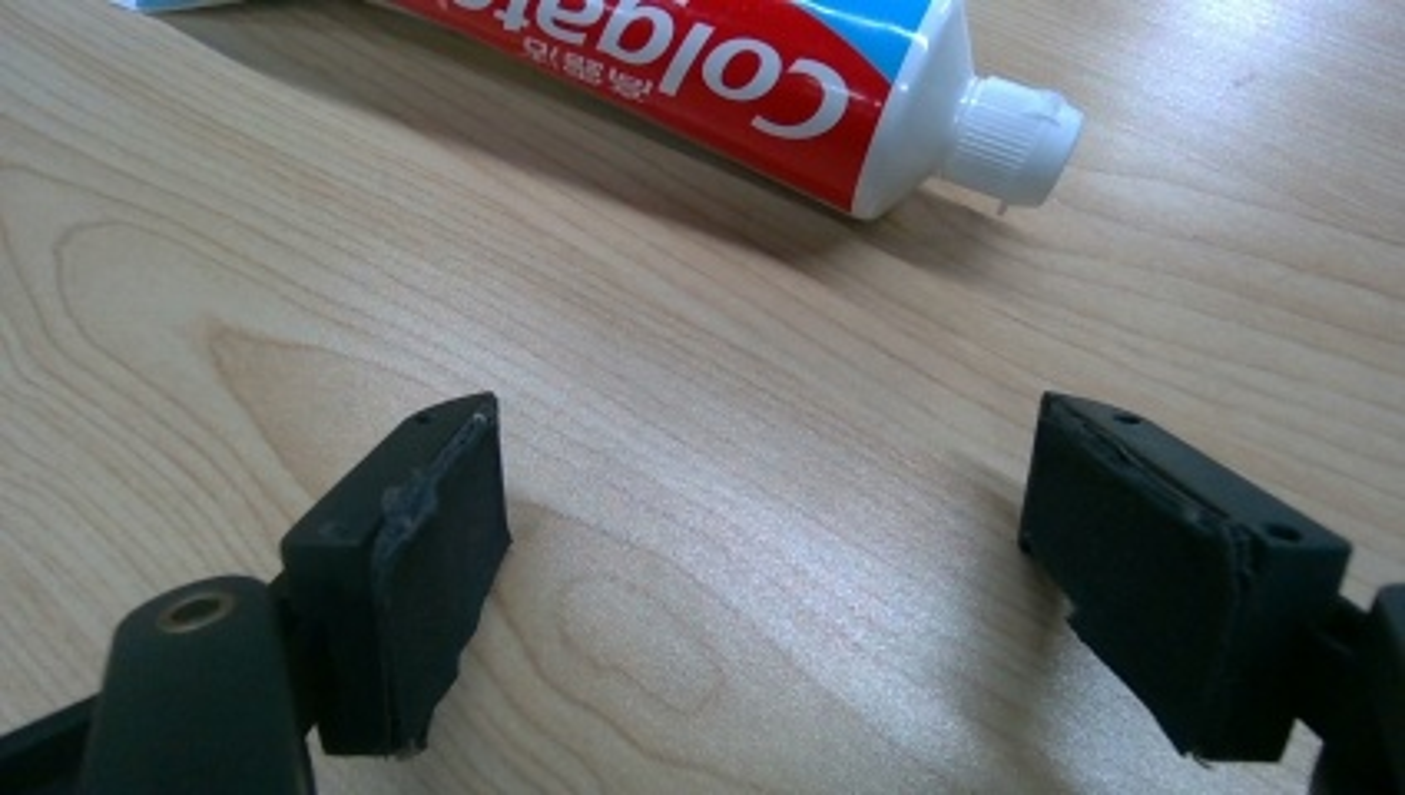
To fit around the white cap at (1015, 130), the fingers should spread two centimetres.
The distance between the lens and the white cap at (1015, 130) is eleven centimetres.
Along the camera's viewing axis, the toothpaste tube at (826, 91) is eleven centimetres out.
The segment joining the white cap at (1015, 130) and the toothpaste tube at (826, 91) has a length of three centimetres.
